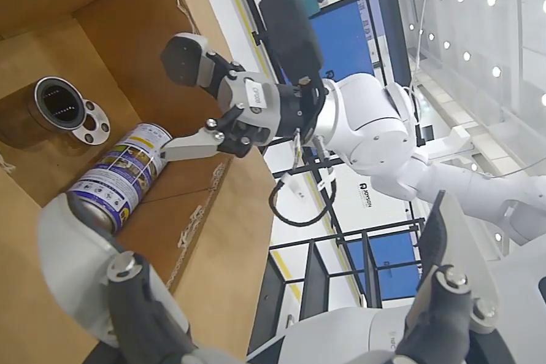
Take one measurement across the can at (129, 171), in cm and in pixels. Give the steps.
Actual size ~ 6.4 cm
Edges: (106, 151), (149, 188)
Apparent size = sqrt((149 - 106)**2 + (188 - 151)**2) = 57 px
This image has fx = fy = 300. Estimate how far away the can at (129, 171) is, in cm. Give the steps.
Distance = focal length * actual size / apparent size = 300 * 6.4 / 57 = 33.7 cm
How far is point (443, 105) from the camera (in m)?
5.594
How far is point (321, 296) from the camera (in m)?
1.688
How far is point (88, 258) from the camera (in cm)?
7.6
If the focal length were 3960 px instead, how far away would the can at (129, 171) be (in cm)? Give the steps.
Distance = focal length * actual size / apparent size = 3960 * 6.4 / 57 = 444.6 cm
